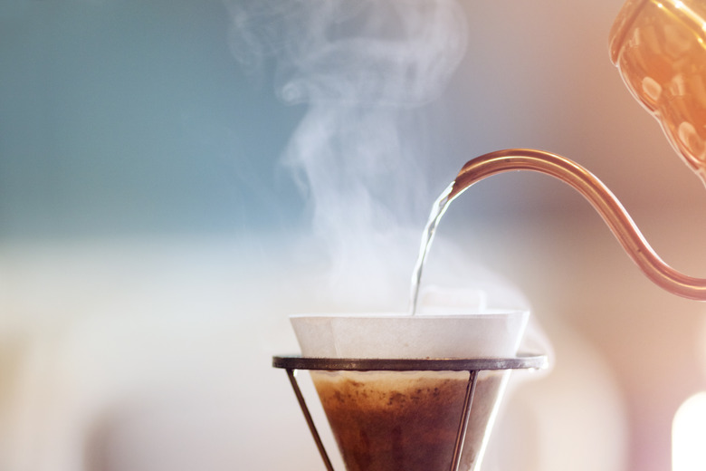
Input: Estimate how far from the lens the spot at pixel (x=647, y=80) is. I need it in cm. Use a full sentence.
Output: The spot at pixel (x=647, y=80) sits 37.8 cm from the camera.
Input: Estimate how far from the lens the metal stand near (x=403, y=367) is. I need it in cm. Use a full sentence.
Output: The metal stand near (x=403, y=367) sits 39.1 cm from the camera.
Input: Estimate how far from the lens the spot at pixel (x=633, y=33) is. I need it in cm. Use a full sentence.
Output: The spot at pixel (x=633, y=33) sits 37.8 cm from the camera.
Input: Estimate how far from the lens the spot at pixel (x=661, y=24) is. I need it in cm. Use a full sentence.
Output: The spot at pixel (x=661, y=24) sits 36.8 cm from the camera.
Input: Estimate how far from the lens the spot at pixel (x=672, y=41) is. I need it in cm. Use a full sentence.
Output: The spot at pixel (x=672, y=41) sits 36.7 cm from the camera.
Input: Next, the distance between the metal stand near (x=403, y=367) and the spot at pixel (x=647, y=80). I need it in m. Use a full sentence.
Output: Measured point to point, the metal stand near (x=403, y=367) and the spot at pixel (x=647, y=80) are 0.153 m apart.
